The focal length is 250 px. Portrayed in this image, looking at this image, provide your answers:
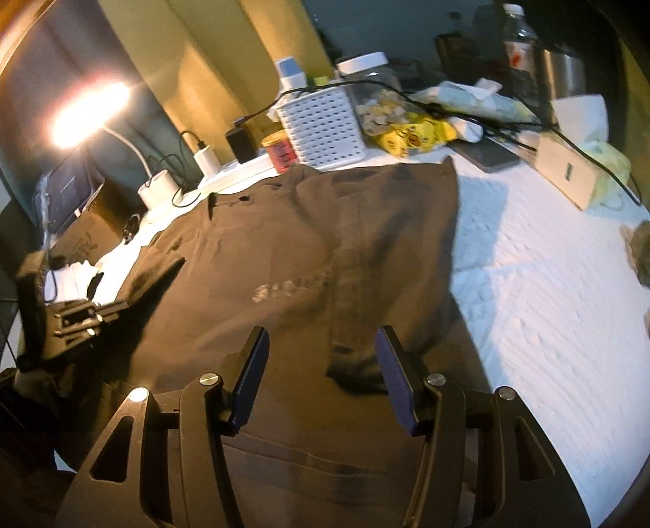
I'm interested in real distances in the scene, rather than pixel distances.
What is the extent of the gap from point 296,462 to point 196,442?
0.100m

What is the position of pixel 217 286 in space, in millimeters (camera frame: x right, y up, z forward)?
(-109, -22, 246)

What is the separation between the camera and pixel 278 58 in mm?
282

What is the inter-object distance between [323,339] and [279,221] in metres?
0.160

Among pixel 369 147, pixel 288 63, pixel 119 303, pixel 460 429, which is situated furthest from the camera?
pixel 369 147

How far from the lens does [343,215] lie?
24.4 cm

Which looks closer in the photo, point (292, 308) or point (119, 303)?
point (292, 308)

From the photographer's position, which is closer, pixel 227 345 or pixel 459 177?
pixel 227 345

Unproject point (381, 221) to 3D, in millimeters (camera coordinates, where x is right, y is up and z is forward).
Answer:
(52, 38, 213)

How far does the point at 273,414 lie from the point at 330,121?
326 millimetres

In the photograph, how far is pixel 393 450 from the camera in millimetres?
105

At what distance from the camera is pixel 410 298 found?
0.157m

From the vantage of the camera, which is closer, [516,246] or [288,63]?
[516,246]

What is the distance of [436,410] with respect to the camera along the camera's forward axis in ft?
0.199

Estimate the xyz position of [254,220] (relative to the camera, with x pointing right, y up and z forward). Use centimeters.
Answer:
(-8.6, 5.6, 30.6)

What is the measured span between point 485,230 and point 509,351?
10.8 centimetres

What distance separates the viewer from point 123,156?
15.96 inches

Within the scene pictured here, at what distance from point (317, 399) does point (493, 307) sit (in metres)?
0.131

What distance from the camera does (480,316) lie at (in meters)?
0.139

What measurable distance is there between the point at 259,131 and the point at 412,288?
39.5 centimetres

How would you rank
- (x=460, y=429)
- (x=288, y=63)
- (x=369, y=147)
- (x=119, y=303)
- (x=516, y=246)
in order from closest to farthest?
(x=460, y=429) < (x=516, y=246) < (x=119, y=303) < (x=288, y=63) < (x=369, y=147)

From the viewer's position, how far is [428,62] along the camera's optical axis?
442 mm

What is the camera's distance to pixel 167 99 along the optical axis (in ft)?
1.089
